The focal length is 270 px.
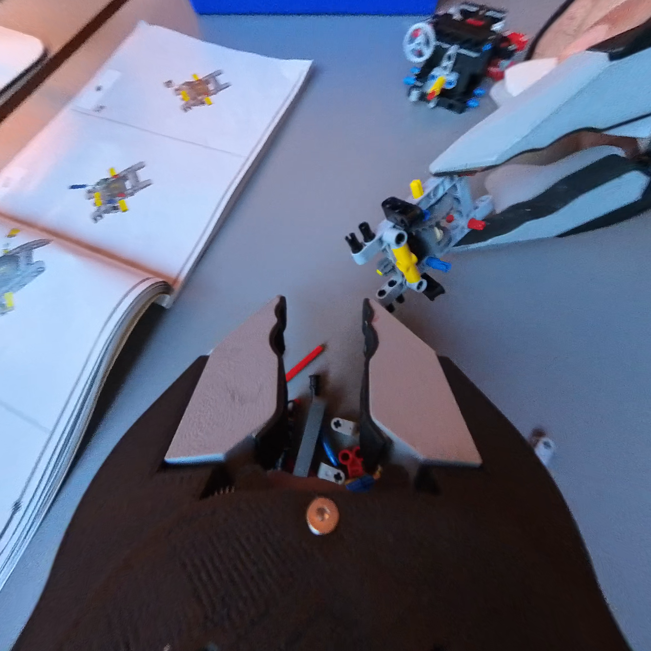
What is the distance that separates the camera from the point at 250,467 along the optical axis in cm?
6.1

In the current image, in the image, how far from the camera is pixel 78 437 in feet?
0.511

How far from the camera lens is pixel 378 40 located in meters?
0.288

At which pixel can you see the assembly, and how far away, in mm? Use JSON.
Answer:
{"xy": [405, 246], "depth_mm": 130}

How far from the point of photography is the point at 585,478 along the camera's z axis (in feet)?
0.512

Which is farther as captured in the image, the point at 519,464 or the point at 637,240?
the point at 637,240

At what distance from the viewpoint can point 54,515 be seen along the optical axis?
15.2 centimetres

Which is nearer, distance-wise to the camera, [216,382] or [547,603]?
[547,603]

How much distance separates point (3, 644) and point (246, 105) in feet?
1.268

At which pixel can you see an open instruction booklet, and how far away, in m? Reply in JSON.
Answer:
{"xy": [158, 158], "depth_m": 0.231}

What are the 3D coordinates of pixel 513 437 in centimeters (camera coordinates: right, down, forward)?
(4.6, 2.8, 6.8)

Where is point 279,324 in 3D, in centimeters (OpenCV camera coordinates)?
(-1.8, 0.0, 10.9)

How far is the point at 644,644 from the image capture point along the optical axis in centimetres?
13.3

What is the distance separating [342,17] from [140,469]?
17.63 inches

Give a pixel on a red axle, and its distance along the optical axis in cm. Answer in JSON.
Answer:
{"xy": [304, 362], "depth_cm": 17.5}

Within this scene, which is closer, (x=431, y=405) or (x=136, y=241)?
(x=431, y=405)

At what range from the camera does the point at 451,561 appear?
0.146 feet

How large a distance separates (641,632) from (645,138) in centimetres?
24.6

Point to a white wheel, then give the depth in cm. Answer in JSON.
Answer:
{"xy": [410, 43], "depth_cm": 22.1}

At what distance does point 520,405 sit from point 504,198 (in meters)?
0.126

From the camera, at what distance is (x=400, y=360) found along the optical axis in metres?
0.091
